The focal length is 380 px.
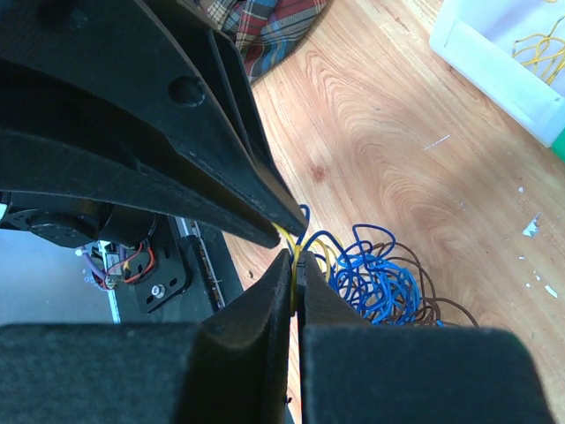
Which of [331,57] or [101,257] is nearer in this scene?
[331,57]

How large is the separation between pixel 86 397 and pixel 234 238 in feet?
1.133

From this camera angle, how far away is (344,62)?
0.356 meters

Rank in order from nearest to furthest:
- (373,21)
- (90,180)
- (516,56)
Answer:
(90,180)
(516,56)
(373,21)

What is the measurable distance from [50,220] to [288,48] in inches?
10.59

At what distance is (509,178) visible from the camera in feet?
0.839

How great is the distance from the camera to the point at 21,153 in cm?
8.6

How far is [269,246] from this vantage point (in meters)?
0.155

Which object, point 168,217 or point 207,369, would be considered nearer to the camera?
point 207,369

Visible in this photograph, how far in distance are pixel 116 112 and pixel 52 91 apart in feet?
0.053

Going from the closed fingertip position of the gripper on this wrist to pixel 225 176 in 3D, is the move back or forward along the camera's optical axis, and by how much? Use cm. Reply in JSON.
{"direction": "back", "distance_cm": 2.9}

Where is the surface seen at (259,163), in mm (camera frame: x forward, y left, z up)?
(134, 8, 17)

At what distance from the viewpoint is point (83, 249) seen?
0.478 meters

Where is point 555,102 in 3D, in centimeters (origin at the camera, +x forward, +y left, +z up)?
(21.0, -16.2, 6.5)

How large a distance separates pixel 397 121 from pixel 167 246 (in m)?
0.263

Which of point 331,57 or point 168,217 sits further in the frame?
point 168,217

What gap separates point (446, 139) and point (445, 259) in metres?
0.094

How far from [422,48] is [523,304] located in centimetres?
22.1

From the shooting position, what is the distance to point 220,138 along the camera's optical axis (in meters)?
0.109

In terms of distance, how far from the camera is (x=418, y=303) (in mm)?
263

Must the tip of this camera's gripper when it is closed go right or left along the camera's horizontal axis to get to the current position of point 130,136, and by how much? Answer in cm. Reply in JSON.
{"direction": "left", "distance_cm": 4.8}

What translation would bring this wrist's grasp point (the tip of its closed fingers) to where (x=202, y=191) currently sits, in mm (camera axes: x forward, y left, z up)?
(-24, 32, 25)

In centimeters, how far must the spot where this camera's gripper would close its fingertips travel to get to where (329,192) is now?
18.9

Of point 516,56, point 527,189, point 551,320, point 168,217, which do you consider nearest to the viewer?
point 551,320

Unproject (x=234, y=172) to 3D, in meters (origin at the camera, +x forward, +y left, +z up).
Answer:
(0.120, 0.015, 0.012)

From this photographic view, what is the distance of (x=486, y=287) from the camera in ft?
0.814

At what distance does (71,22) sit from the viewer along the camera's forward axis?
65 mm
